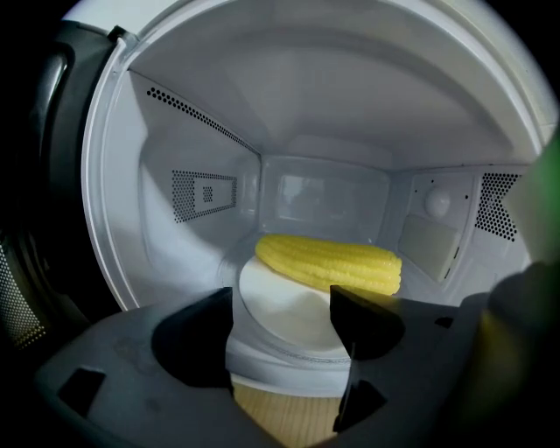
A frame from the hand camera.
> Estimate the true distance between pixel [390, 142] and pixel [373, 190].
130 millimeters
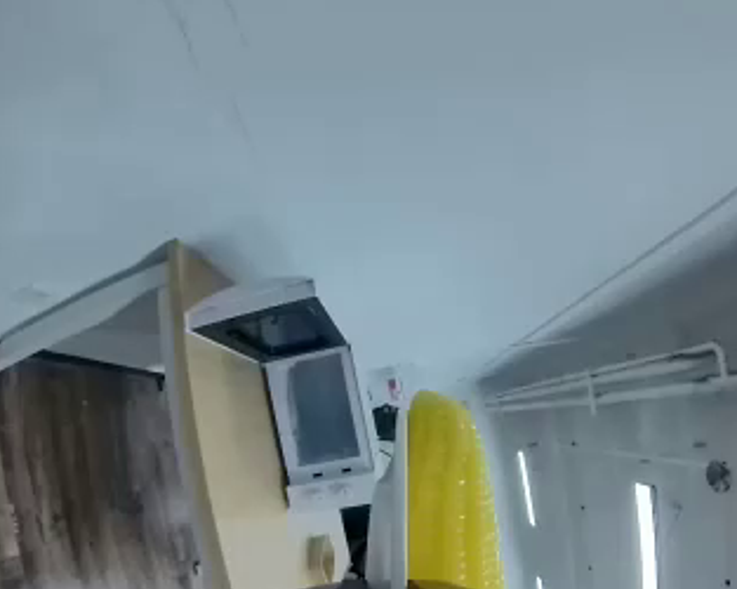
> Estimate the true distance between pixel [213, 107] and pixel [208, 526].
596 millimeters
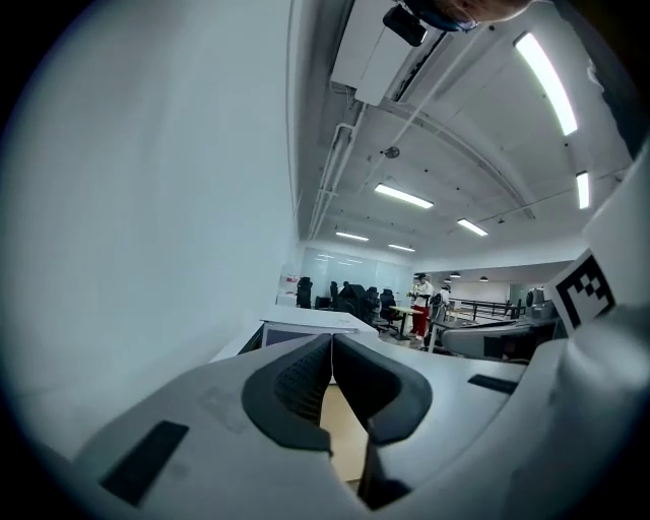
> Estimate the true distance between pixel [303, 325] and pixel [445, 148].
3111 millimeters
